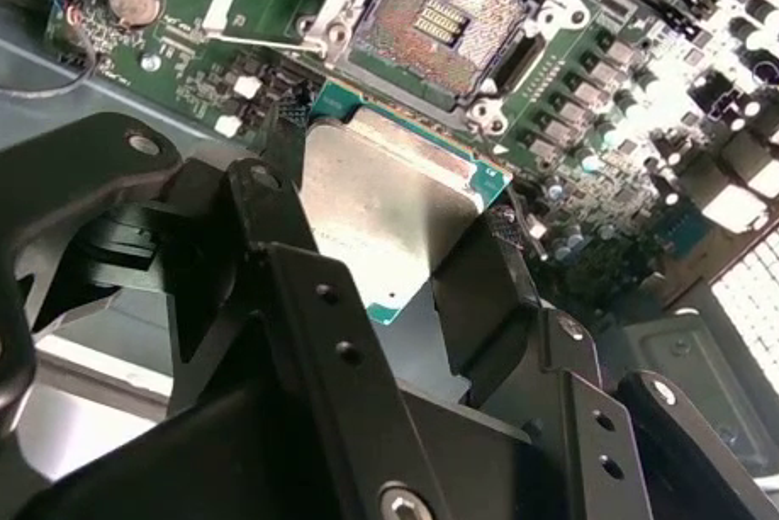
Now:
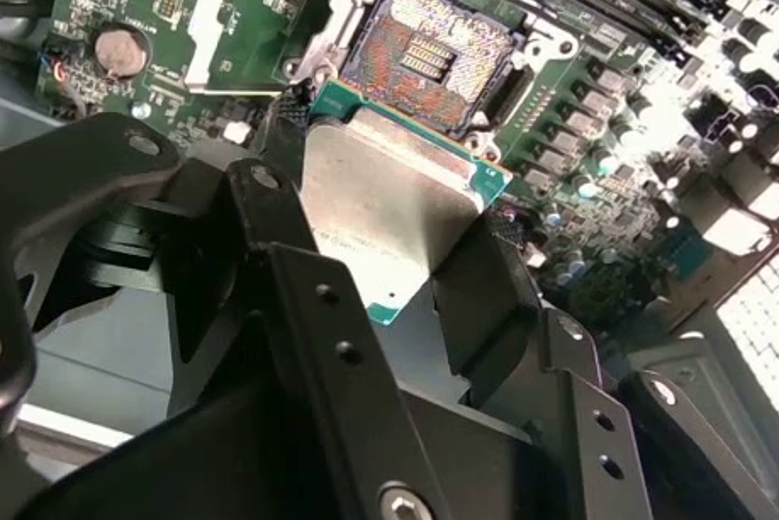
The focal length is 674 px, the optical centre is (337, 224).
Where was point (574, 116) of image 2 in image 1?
[582, 87]
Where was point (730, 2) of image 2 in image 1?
out of view
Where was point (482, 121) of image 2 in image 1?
[491, 89]
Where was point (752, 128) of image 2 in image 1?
[755, 106]
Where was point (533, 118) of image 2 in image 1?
[541, 88]
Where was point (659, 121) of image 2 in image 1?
[664, 97]
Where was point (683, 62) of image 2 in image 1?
[692, 35]
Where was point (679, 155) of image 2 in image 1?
[681, 132]
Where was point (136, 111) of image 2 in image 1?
[145, 64]
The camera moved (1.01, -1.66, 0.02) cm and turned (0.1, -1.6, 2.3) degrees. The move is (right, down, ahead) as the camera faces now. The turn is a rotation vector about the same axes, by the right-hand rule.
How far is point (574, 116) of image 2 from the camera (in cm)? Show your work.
Same point in image 1: (582, 87)
Lens distortion: small
Corrected for the turn = (582, 87) rotated by (-0.1, 1.6, -2.3) degrees = (598, 77)
Shift in y = 77 - 116 = -39 px
Pixels from centre = 77 - 224 = -147 px
Depth = (focal length * move down - pixels from centre * move ahead) / shift = (674 * (-1.66) - (-147) * 0.02) / (-39) = (-1118.84 - (-2.94)) / (-39) = -1115.9 / (-39) = 28.6 cm
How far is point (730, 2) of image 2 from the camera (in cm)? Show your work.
Same point in image 1: out of view, so can't triangulate
Estimated depth: about 24.9 cm
